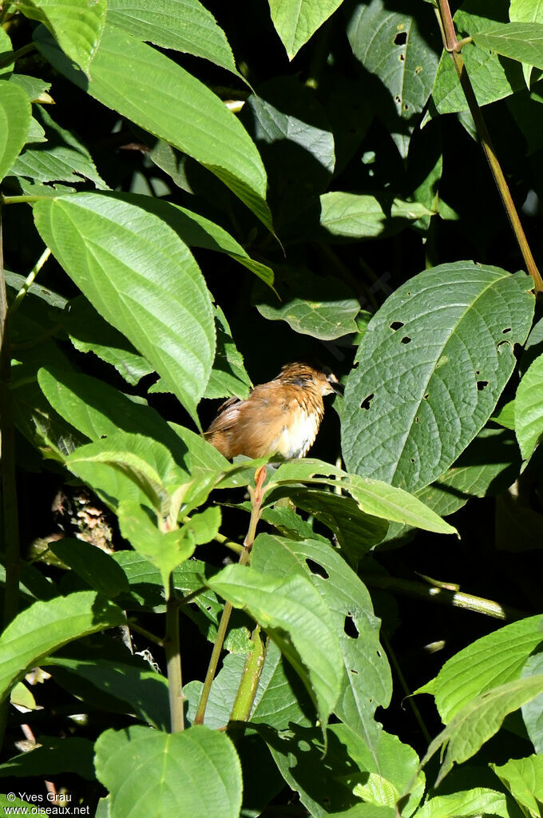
Question: What's the camera's distance to the plant stem near (227, 605)? Reply in plain English.
Answer: I'd say 80.0 cm.

Question: Camera distance of the surface at (101, 86)? Reply in plain English.
Answer: It's 78.1 cm away.

Question: How far is the surface at (422, 37) from where the picture was taken? Reply in plain English.
Answer: Its depth is about 111.0 cm.

Question: Now determine: the green leaf near (171, 109) or the surface at (388, 430), which is farther from the camera? Reply in plain English.
Answer: That's the surface at (388, 430).

Question: Give me the depth of the surface at (370, 414). Reply in plain English.
Answer: Close to 97.8 cm.

